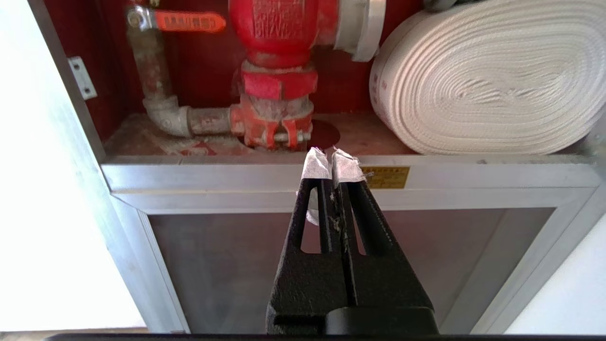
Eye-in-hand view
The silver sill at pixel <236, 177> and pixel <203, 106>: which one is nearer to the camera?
silver sill at pixel <236, 177>
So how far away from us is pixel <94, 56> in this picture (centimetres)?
36.3
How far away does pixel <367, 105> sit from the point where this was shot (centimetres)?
48.4
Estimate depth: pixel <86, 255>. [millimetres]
750
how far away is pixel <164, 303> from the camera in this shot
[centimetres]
49.5
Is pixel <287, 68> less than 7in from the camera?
No
